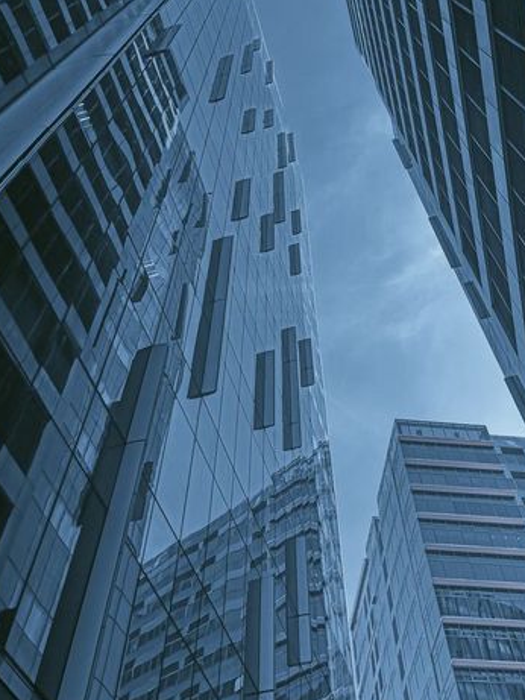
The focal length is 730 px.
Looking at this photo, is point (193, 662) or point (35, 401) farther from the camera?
point (193, 662)

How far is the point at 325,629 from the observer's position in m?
33.4

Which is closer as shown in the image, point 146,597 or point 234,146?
point 146,597

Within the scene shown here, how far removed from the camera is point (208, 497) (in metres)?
19.5

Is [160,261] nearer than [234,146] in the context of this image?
Yes

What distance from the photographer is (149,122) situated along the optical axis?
24025 mm

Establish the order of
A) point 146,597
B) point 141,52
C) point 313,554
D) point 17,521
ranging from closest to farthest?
point 17,521, point 146,597, point 141,52, point 313,554

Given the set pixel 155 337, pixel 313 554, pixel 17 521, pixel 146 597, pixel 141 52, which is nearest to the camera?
pixel 17 521

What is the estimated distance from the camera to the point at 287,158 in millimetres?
54760

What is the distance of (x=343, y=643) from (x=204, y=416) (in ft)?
85.9

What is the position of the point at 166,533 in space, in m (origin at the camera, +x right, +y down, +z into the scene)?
(-2.07, 3.96, 15.96)

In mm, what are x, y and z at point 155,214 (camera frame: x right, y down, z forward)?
(-3087, -3911, 21330)

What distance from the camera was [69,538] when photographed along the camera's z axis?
12.1 metres

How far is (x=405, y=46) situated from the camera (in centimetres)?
3508

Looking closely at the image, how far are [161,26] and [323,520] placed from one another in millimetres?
26369

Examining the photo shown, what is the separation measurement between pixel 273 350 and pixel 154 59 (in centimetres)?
1297

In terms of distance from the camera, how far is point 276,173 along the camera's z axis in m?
46.9

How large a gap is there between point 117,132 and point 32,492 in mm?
12746

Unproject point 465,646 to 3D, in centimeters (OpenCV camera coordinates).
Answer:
(2059, 3006, 7401)

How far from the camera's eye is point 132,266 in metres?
18.5

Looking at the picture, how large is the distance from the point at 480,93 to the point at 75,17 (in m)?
13.3

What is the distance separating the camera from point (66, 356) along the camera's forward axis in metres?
13.9

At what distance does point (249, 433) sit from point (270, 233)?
50.9ft
